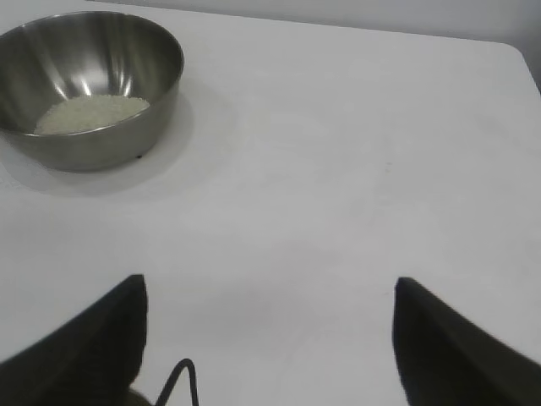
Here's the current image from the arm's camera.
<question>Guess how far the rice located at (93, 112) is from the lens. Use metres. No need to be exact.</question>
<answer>0.46</answer>
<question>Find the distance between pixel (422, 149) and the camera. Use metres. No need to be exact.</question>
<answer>0.46</answer>
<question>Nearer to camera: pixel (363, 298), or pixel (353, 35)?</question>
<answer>pixel (363, 298)</answer>
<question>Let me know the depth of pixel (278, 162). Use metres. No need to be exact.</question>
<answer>0.43</answer>
